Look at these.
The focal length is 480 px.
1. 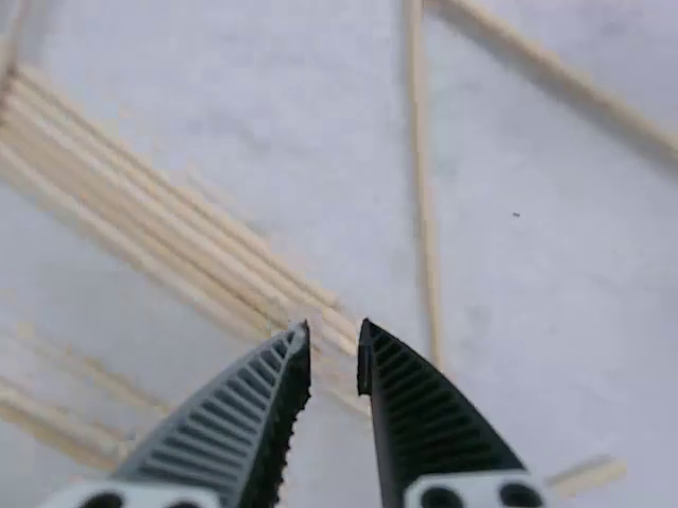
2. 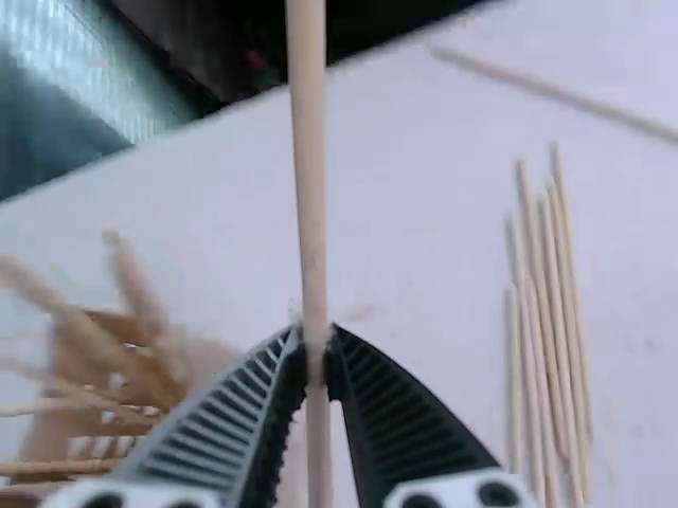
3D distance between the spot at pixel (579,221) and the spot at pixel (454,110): 0.117 meters
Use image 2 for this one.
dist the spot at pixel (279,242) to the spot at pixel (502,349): 0.174 meters
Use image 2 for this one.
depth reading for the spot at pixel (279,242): 0.366 meters
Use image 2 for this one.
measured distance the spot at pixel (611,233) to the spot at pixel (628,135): 0.069 meters
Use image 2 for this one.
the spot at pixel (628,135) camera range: 0.320 meters
